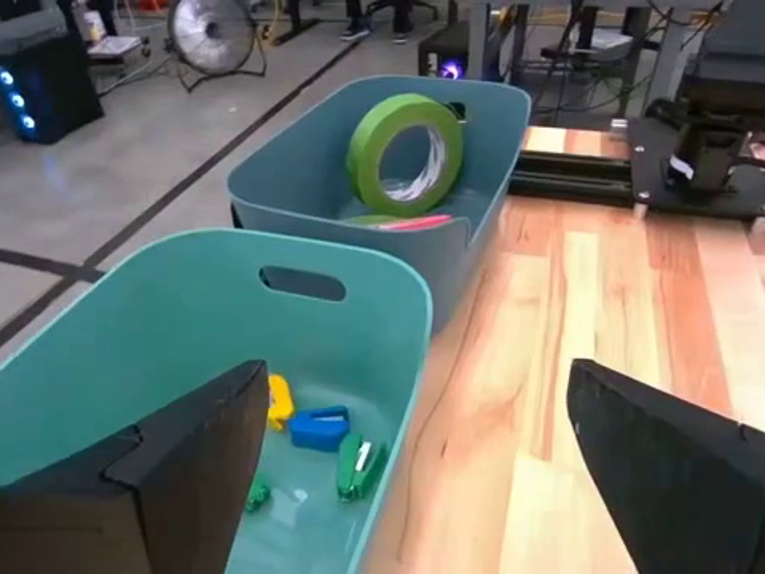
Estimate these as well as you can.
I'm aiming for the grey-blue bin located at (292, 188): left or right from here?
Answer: Going by the photo, left.
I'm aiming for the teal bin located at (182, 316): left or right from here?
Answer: Going by the photo, left.
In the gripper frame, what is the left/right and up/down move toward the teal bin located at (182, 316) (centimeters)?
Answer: Shift 13.9 cm left and 7.7 cm down.
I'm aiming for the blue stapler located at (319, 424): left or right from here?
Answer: Going by the photo, left.
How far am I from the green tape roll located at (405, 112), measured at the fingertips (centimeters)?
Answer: The gap is 40.0 cm.
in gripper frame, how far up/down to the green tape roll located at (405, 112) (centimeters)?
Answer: Go 4.9 cm up.
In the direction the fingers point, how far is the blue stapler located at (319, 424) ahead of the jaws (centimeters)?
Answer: The blue stapler located at (319, 424): 18.1 cm.
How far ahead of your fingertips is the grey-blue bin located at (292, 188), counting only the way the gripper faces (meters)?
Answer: Still 0.363 m.
